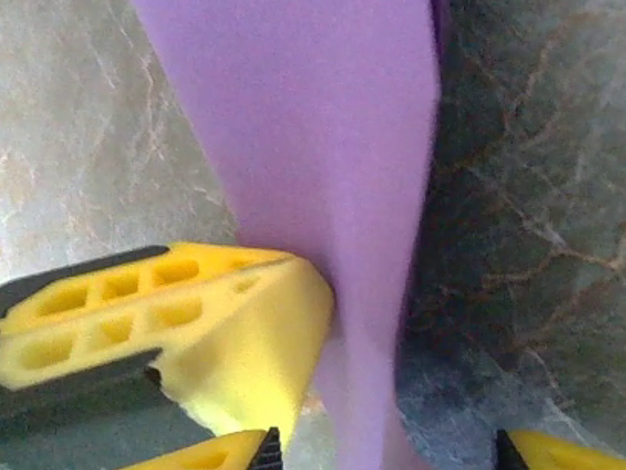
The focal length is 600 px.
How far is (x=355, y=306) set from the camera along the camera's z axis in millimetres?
127

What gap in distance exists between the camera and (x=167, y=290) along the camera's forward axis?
0.126 m

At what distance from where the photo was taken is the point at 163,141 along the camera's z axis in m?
0.170

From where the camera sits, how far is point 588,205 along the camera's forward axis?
79mm

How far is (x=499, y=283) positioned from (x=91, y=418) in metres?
0.072

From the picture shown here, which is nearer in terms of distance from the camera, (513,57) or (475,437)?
(513,57)

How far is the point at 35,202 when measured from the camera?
292 mm

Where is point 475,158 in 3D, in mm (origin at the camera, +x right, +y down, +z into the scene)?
(25, -12, 91)

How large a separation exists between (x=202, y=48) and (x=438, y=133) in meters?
0.067

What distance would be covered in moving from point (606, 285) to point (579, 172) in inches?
0.67

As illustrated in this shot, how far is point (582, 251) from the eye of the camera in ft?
0.269

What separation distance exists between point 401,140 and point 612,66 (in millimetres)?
38

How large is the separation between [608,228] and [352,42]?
5.2cm

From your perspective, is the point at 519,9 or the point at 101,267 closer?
the point at 519,9

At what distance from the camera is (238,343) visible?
0.370 ft

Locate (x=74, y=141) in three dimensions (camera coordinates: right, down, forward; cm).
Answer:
(-8.4, -3.3, 22.4)

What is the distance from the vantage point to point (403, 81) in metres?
0.096

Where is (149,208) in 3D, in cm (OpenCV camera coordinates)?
(-5.1, -0.8, 19.4)

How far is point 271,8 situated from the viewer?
0.375 feet

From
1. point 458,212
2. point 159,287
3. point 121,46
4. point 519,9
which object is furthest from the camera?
point 121,46

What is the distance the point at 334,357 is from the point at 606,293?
74 millimetres

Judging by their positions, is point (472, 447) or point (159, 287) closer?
point (472, 447)

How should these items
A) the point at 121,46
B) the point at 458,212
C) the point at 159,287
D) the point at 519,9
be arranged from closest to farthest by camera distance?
the point at 519,9, the point at 458,212, the point at 159,287, the point at 121,46
